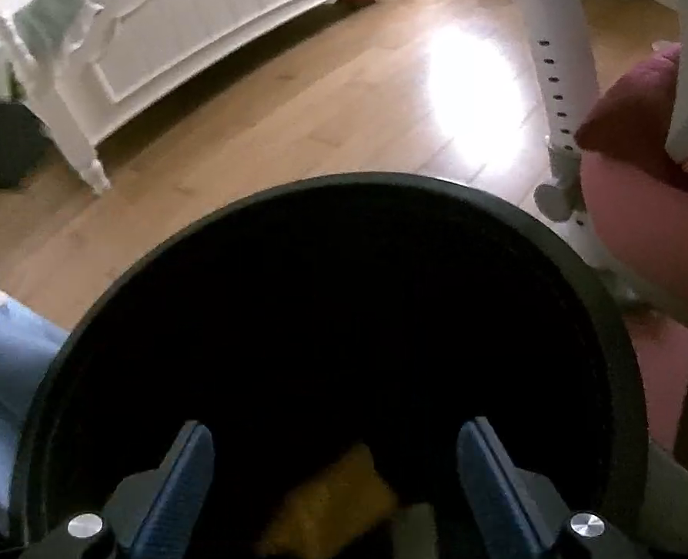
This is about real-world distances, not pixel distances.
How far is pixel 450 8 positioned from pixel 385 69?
70.8cm

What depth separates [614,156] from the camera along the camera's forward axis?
0.315 metres

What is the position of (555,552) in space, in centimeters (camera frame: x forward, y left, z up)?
(7.2, -4.0, -5.0)

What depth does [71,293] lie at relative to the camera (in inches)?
42.75

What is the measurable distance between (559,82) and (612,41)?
133.3 centimetres

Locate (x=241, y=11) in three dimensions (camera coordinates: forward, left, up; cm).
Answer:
(158.8, 38.2, 103.3)

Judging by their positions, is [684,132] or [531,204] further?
[531,204]

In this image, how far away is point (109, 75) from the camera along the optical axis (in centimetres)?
130.7

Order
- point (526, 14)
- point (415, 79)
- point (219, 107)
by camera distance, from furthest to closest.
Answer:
point (219, 107), point (415, 79), point (526, 14)

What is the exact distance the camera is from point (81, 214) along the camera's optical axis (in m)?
1.378

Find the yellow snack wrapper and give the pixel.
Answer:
(331, 508)

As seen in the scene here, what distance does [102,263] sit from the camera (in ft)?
3.707

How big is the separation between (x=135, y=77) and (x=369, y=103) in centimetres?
78.5

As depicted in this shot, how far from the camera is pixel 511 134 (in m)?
1.059

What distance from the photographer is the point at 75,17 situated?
1092 mm

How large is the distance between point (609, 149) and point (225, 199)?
98.5cm

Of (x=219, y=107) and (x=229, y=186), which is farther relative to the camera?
(x=219, y=107)

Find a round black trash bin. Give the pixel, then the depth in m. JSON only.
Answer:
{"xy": [335, 192], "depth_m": 0.279}

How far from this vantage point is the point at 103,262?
44.71 inches
